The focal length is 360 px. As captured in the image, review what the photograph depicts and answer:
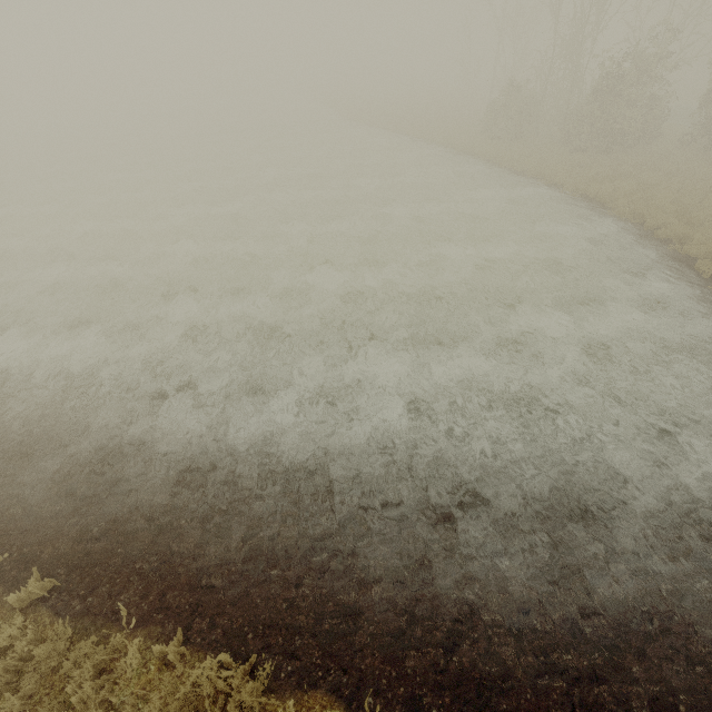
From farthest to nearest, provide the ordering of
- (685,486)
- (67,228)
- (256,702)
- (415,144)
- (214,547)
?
(415,144) > (67,228) > (685,486) > (214,547) > (256,702)

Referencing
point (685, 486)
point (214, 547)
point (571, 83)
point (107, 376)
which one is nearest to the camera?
point (214, 547)

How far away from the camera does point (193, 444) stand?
25.5 feet

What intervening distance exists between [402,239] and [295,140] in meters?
22.5

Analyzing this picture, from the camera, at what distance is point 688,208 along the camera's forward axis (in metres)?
14.1

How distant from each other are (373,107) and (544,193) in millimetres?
28548

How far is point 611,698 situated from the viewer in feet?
14.7

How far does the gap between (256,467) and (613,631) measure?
247 inches

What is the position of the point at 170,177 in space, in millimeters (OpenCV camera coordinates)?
(-13219, -12743, 25406)

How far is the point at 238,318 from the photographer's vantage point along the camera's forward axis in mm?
11570

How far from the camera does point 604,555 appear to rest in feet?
18.8

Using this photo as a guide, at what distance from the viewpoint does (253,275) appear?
1391 cm

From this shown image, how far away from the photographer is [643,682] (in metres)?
4.58

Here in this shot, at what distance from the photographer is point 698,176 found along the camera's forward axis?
17.4m

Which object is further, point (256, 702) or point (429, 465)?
point (429, 465)

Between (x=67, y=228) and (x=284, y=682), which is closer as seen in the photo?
(x=284, y=682)

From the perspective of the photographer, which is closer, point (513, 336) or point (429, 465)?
point (429, 465)

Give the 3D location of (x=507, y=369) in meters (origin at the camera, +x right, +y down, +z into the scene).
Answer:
(3.91, 0.36, 9.16)

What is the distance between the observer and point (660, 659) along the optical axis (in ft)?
15.5

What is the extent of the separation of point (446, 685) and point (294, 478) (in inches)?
152

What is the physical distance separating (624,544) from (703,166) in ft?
70.9
